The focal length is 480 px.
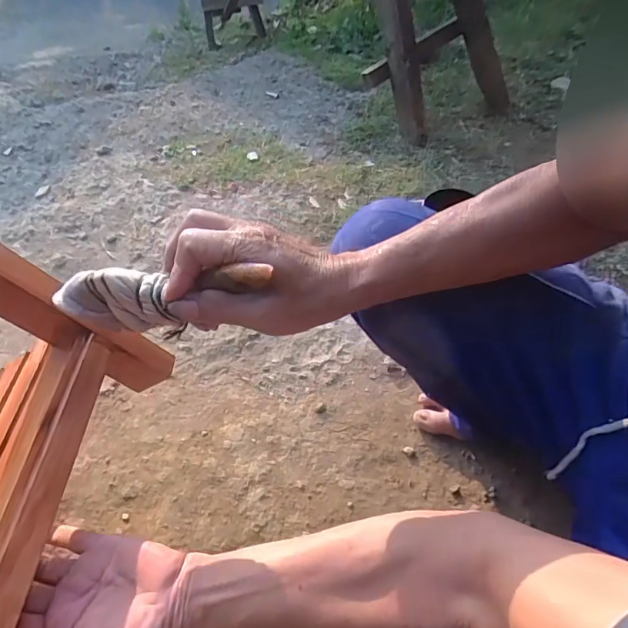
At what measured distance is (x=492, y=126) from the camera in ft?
4.04

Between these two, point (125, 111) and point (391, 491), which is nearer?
point (391, 491)

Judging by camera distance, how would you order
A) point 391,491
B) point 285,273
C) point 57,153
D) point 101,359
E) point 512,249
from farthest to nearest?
point 57,153 → point 391,491 → point 101,359 → point 512,249 → point 285,273

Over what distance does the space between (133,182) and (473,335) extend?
95.5cm

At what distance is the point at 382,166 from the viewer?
44.15 inches

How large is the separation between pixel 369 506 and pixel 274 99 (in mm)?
1247

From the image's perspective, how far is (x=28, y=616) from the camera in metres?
0.36

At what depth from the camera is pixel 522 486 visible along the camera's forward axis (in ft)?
2.06

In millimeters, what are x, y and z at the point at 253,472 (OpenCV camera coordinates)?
(-82, 215, 657)

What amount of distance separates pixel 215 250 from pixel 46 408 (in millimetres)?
219

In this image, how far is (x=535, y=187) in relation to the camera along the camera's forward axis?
0.36 meters

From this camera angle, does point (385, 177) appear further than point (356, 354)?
Yes

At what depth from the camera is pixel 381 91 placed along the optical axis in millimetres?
1340

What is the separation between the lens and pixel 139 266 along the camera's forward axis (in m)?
0.93

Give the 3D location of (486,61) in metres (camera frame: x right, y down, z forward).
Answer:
(0.448, -0.655, 1.253)

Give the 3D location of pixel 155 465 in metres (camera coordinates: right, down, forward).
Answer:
(-0.225, 0.214, 0.683)

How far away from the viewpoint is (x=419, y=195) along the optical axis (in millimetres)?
1037

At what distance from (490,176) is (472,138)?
0.17 m

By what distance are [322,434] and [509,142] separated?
894 millimetres

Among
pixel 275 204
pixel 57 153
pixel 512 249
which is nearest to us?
pixel 512 249

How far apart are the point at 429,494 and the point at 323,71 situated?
146.8 centimetres

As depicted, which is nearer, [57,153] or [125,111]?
[57,153]

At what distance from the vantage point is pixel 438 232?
1.185 ft
